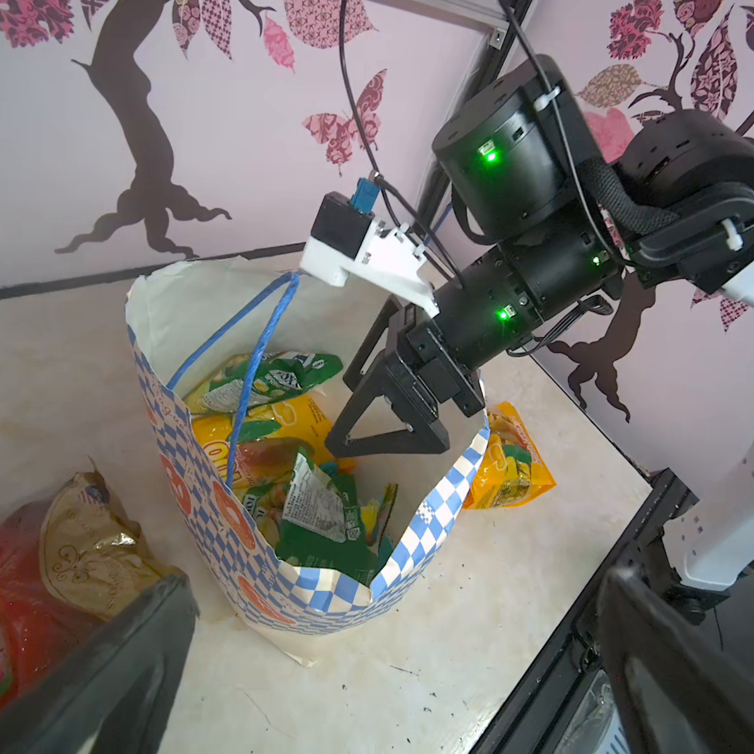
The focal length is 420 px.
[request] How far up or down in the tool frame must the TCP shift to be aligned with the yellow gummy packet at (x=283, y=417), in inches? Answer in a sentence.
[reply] The TCP, moving up or down in gripper coordinates to center on the yellow gummy packet at (x=283, y=417), needs to go 7.7 in down.
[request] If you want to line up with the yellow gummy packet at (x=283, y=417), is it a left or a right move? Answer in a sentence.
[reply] In the photo, the yellow gummy packet at (x=283, y=417) is found to the left of the gripper.
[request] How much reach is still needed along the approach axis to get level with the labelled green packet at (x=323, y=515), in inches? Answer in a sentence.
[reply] Counting only the direction the gripper points, the labelled green packet at (x=323, y=515) is ahead of the jaw tips by 8.8 in.
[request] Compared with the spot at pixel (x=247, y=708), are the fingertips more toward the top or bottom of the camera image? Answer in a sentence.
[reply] The fingertips are closer to the top edge than the spot at pixel (x=247, y=708).
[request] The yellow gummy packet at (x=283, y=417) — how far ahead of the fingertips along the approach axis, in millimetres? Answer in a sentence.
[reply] The along-axis distance from the fingertips to the yellow gummy packet at (x=283, y=417) works out to 360 mm.
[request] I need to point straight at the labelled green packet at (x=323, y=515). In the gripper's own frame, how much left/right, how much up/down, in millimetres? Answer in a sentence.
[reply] The in-plane displacement from the gripper axis to the labelled green packet at (x=323, y=515) amounts to 60 mm to the left and 204 mm down.
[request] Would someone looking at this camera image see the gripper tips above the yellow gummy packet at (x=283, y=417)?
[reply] No.
